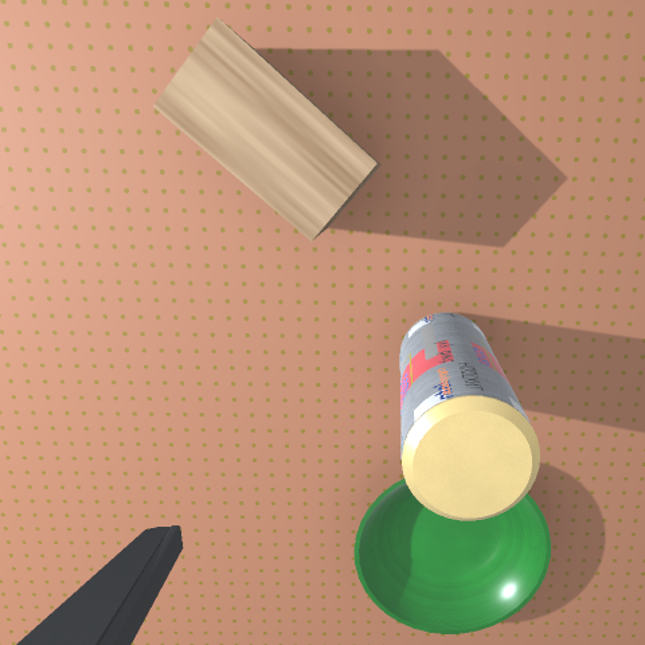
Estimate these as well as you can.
From the tips of the fingers, how far forward along the approach axis is the can? (in cm) No need to be exact. -> 8
How deep is the bowl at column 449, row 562 relative to the fingertips, in the gripper's pointing direction? (in cm) No need to be exact. -> 21
From the wrist cam's point of view, where is the point at column 610, row 27 relative to the gripper's aim, horizontally and vertically? (in cm) No need to be exact. Count right and down as positive. -> (11, -15)
